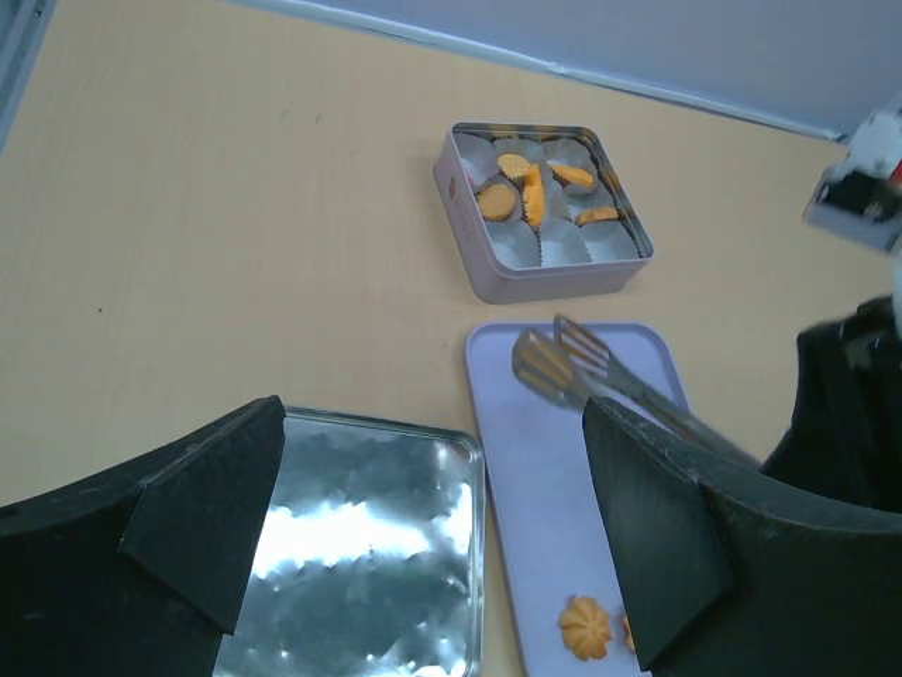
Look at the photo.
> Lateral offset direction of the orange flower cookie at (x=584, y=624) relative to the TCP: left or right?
Right, I think.
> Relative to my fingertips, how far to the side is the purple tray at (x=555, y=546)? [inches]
Roughly 3.4 inches to the right for the purple tray at (x=555, y=546).
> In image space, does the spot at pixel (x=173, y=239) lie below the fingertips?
No.
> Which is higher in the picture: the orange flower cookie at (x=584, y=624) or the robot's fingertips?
In the picture, the robot's fingertips appear higher than the orange flower cookie at (x=584, y=624).
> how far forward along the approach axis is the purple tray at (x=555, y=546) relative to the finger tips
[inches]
Close to 2.7 inches.
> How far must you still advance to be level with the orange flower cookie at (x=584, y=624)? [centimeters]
Close to 1.3 centimeters.
